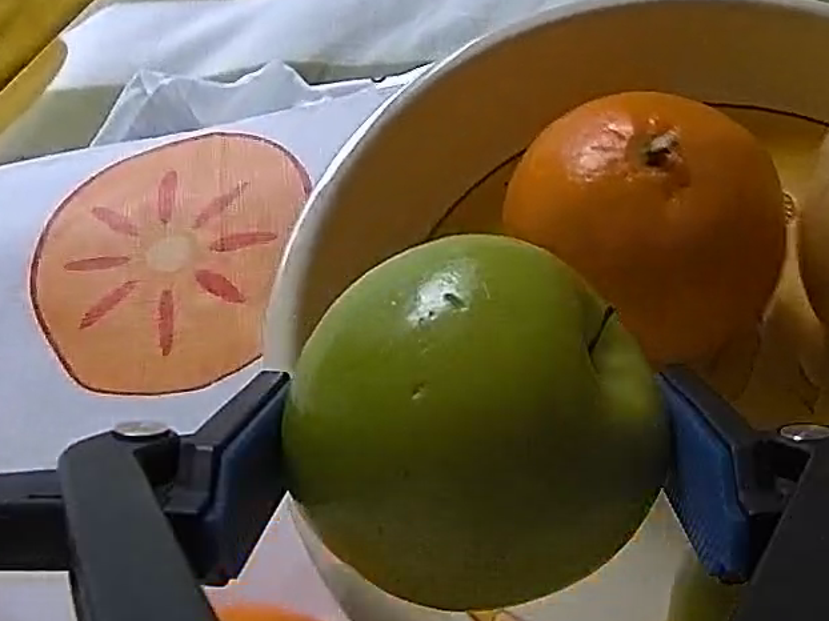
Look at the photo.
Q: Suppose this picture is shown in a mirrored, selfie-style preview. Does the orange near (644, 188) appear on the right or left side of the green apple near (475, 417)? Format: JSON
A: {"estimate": "left"}
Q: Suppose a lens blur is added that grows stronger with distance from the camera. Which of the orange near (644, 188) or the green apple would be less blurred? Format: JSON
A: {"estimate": "the green apple"}
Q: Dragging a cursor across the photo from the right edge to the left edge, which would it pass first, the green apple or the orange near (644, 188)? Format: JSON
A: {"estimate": "the orange"}
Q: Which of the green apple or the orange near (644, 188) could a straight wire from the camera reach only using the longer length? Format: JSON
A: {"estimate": "the orange"}
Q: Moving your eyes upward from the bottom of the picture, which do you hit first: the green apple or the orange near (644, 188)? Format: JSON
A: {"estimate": "the green apple"}
